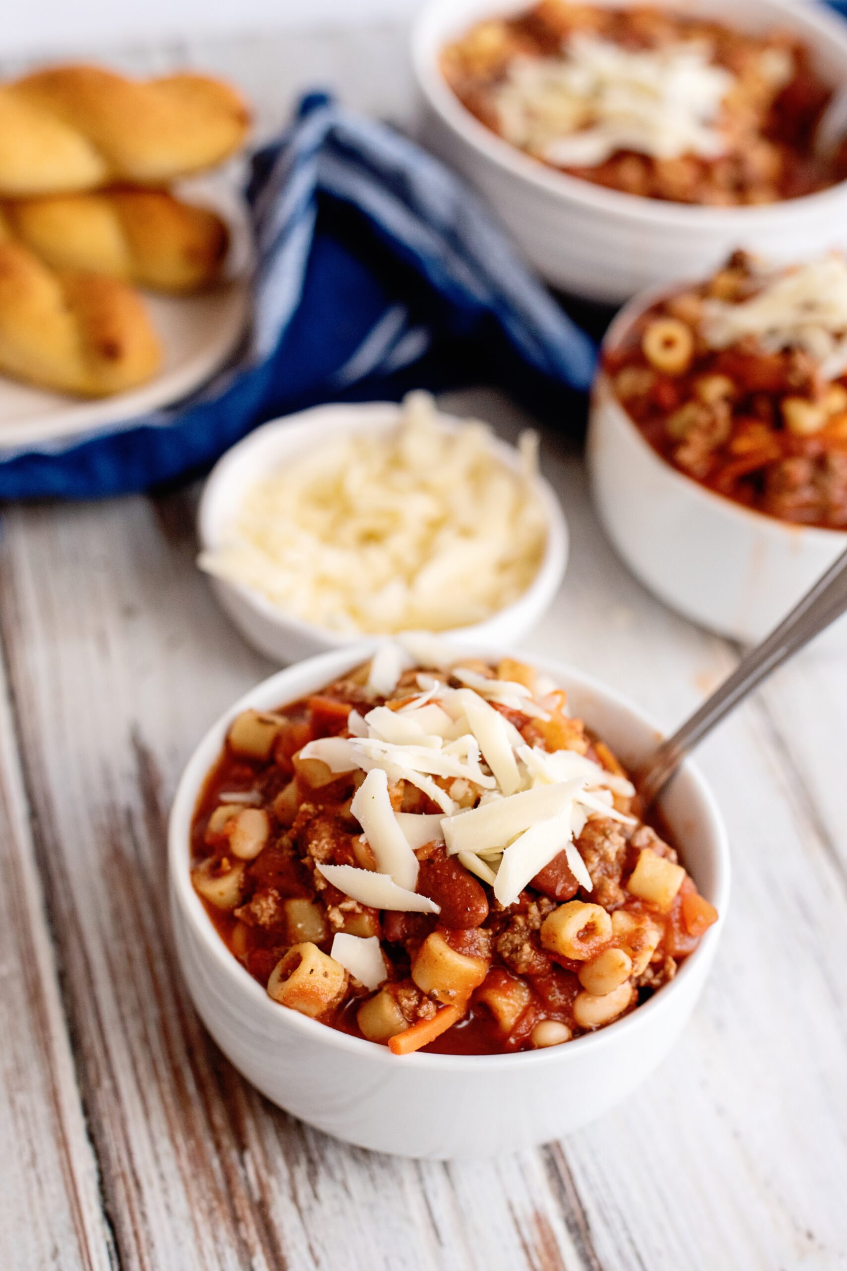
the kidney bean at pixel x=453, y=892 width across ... 1.0 centimetres
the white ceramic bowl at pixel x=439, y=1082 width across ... 11.1 centimetres
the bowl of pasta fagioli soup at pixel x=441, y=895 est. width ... 11.9 centimetres
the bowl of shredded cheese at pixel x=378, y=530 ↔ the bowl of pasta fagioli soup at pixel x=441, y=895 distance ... 18.0 centimetres
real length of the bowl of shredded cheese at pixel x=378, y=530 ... 10.8 centimetres
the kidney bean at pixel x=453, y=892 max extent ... 1.8 centimetres
